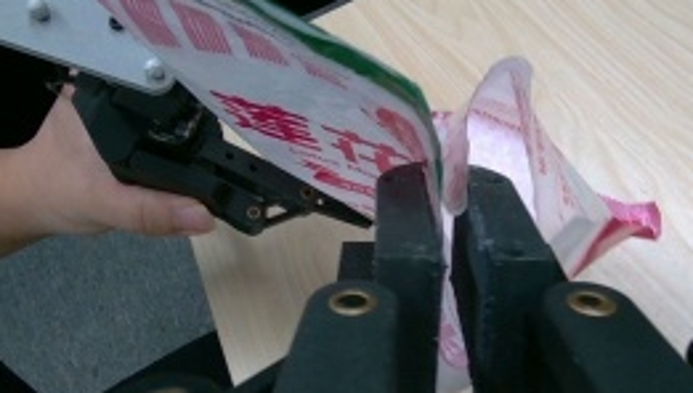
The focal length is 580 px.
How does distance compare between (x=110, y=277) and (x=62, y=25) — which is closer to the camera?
(x=62, y=25)

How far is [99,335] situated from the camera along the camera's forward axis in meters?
1.130

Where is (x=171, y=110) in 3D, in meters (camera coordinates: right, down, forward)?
(-0.062, -0.031, 0.209)

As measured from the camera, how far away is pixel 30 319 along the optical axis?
3.910 ft

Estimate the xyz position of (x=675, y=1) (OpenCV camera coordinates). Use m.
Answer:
(0.237, -0.140, 0.391)

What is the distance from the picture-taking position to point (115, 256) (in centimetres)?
122.5

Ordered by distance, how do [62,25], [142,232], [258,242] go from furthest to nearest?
1. [258,242]
2. [142,232]
3. [62,25]

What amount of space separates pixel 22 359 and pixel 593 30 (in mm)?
1167

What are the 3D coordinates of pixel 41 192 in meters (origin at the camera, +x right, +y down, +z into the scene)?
(-0.138, -0.002, 0.272)

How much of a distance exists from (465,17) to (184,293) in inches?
34.12

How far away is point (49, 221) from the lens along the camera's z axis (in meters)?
0.283

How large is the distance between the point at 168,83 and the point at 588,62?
12.08 inches

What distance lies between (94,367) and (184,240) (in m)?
0.280

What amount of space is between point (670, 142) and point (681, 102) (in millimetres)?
33

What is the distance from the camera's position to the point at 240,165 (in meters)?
0.229

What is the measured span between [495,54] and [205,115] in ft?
0.830

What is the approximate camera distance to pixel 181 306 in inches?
44.06

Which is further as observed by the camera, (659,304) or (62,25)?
(659,304)

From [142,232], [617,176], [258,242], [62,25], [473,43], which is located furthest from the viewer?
[473,43]

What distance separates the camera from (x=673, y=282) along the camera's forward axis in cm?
28.8

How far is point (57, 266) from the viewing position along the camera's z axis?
1250 mm

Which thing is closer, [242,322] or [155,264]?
[242,322]

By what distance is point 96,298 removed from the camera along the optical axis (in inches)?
46.42
